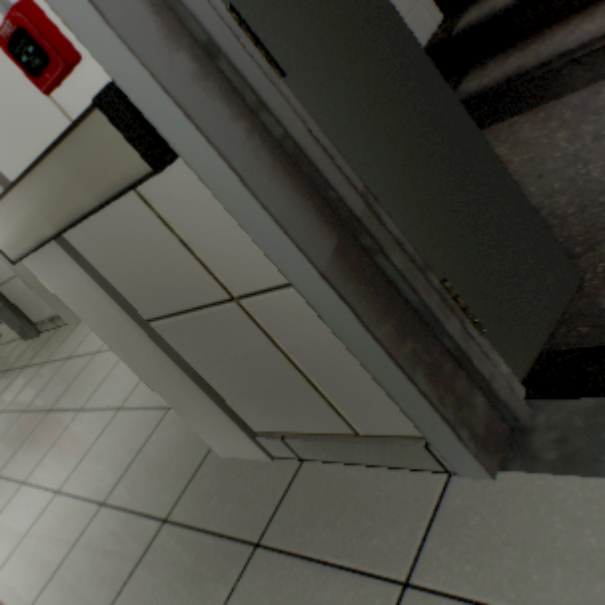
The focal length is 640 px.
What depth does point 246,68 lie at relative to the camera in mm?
1156

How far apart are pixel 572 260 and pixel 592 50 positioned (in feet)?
3.38

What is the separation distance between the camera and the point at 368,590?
148 cm

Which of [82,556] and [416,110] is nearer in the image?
[416,110]

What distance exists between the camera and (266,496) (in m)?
1.93

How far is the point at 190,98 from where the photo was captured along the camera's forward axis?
1097 mm

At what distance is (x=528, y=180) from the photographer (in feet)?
7.73

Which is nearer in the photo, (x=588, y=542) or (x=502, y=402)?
(x=588, y=542)

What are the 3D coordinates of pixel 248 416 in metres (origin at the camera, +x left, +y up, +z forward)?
(0.18, -0.34, 1.95)

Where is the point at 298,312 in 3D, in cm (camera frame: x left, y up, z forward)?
(2, -2, 142)

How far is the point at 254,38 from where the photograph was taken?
1.21 meters

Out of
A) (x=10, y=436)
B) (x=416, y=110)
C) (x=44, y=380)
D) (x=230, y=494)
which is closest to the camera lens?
(x=416, y=110)

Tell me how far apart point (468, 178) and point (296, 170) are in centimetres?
51

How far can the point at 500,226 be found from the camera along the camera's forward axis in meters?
1.64

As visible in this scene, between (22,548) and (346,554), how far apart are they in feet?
5.81

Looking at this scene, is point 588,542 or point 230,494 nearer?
point 588,542

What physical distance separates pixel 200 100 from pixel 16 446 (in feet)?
11.0

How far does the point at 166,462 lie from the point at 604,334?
1550mm

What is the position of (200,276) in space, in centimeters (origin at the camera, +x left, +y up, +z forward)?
(25, 6, 149)

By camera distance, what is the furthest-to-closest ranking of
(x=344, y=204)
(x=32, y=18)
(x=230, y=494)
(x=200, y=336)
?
(x=230, y=494)
(x=200, y=336)
(x=344, y=204)
(x=32, y=18)

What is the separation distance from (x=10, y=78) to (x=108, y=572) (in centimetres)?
165

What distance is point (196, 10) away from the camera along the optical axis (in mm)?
1097

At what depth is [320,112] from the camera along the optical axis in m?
1.33
